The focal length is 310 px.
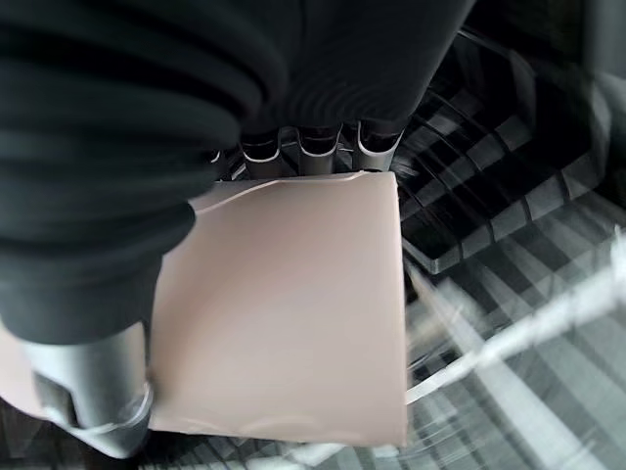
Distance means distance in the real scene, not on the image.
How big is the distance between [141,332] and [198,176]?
0.041 meters

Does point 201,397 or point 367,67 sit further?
point 201,397

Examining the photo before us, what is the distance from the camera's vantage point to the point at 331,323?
8.9 centimetres

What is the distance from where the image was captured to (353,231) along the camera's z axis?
0.313 feet

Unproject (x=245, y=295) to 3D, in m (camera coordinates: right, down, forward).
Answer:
(-0.016, 0.014, 0.094)

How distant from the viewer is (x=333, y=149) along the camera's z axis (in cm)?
13.5

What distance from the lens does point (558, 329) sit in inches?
8.08

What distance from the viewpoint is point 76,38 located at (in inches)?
1.43

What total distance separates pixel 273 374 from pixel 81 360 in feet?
0.157

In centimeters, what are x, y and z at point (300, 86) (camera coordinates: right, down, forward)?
(0.0, -3.7, 6.9)

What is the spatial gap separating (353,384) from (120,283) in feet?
0.217

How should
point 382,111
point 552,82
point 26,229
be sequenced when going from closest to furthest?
point 26,229 → point 382,111 → point 552,82

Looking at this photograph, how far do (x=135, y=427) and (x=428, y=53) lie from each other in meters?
0.122

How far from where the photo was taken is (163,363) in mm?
97

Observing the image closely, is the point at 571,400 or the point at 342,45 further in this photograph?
the point at 571,400

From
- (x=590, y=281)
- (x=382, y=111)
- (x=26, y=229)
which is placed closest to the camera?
(x=26, y=229)

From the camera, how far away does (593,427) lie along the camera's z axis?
0.191 meters

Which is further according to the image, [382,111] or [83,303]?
[382,111]

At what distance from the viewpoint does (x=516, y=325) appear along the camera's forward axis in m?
0.223

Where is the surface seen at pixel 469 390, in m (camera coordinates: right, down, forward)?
(0.133, 0.108, 0.240)

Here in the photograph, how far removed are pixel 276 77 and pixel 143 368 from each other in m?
0.078

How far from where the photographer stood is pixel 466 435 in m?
0.235

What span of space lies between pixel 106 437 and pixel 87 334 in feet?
0.125
